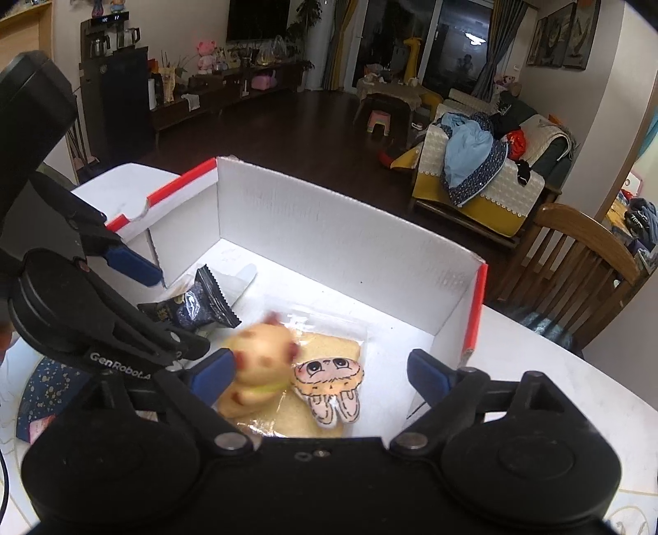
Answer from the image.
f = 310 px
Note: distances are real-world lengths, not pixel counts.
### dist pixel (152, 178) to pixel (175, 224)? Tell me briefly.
Straight line: 10.1 inches.

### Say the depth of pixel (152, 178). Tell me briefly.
About 17.5 inches.

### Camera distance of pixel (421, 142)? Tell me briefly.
I'd say 65.6 inches.

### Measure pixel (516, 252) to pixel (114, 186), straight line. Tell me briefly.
approx 37.0 inches

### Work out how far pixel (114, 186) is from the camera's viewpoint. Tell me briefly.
16.7 inches, roughly.

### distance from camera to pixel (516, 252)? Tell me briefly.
It's roughly 28.2 inches from the lens.

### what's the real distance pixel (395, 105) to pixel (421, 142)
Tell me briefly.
54.8 inches

